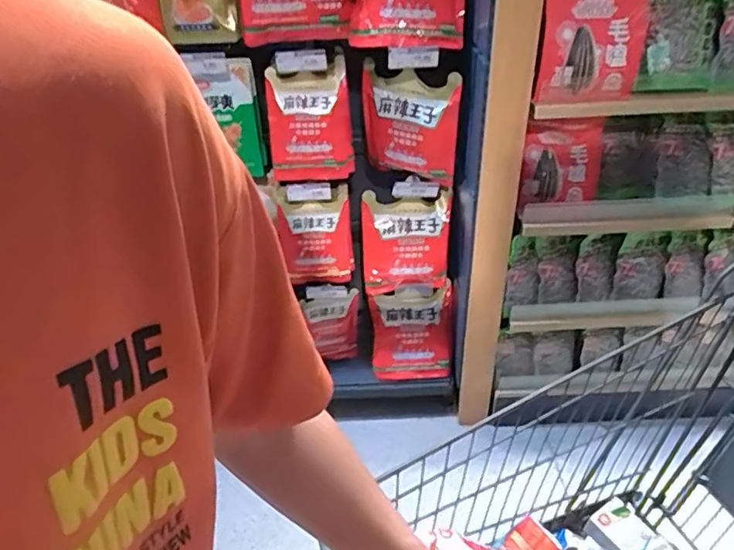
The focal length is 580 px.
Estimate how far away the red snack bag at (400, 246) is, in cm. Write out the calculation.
Endpoints: (367, 190), (367, 290)
Actual span: about 26.4 cm
Span in pixels = 290 - 190 = 100 px
Distance = focal length * actual span / span in pixels = 580 * 26.4 / 100 = 153.1 cm
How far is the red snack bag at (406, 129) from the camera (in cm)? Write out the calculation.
Endpoints: (366, 59), (451, 186)
Actual span: about 35.2 cm
Span in pixels = sqrt((451 - 366)^2 + (186 - 59)^2) = 153 px
Distance = focal length * actual span / span in pixels = 580 * 35.2 / 153 = 133.4 cm
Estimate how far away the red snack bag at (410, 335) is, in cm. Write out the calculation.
Endpoints: (411, 283), (411, 379)
Actual span: about 27.5 cm
Span in pixels = 379 - 283 = 96 px
Distance = focal length * actual span / span in pixels = 580 * 27.5 / 96 = 166.1 cm
